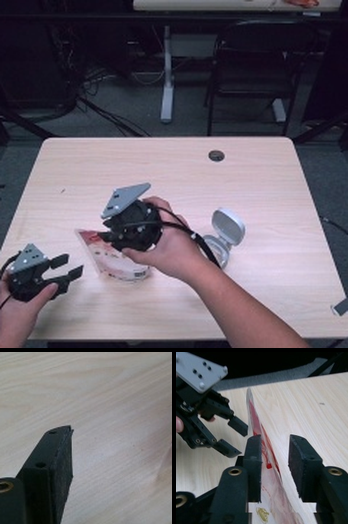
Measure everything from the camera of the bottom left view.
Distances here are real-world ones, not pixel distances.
Between the point at (x=138, y=377) and the point at (x=51, y=408), the distance is 3 inches.
Between the point at (x=104, y=401) and the point at (x=77, y=452), the distance is 2 inches.
Between the point at (x=76, y=435) and the point at (x=152, y=389), the distance is 3 inches.
The camera's distance to the point at (x=77, y=452) comes out to 7 inches.
By my estimate, the point at (x=51, y=408) is 8 inches from the camera.
In this image, the depth of the point at (x=138, y=377) is roughly 9 inches.
The estimated depth of the point at (x=76, y=435) from the camera is 7 inches.
